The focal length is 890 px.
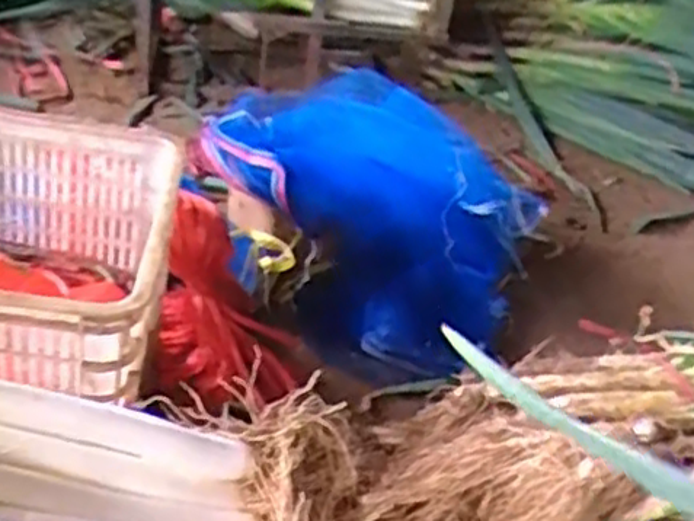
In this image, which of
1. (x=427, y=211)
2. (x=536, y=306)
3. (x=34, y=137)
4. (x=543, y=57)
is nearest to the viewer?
(x=34, y=137)

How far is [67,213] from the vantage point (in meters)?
1.023

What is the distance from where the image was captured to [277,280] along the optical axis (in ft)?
3.862

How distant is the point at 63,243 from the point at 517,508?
62.4 cm

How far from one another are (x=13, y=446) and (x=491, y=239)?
0.745 m

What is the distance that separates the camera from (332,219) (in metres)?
1.144

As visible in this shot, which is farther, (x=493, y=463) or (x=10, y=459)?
(x=493, y=463)

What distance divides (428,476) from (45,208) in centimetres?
52.2

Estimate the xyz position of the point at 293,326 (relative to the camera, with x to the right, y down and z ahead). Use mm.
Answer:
(-73, 90, 1215)

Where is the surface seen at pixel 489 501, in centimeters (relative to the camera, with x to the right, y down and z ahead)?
(12.2, 20.7, 77.4)

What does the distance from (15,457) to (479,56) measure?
1.503m

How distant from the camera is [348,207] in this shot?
1.142 metres

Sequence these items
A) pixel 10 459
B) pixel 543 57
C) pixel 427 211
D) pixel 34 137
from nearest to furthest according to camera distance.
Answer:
1. pixel 10 459
2. pixel 34 137
3. pixel 427 211
4. pixel 543 57

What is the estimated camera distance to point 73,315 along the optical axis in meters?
0.716

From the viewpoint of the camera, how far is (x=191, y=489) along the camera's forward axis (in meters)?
0.571

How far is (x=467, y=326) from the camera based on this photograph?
120.9 centimetres

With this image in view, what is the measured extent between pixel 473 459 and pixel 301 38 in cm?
106.3

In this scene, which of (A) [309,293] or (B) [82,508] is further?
(A) [309,293]

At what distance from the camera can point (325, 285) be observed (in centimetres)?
118.6

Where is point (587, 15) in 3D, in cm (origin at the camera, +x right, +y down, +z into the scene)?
(50.6, -51.8, 190.8)

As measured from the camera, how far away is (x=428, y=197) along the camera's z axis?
43.39 inches

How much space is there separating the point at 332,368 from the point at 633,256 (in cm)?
62.2

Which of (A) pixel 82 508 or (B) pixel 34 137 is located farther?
(B) pixel 34 137
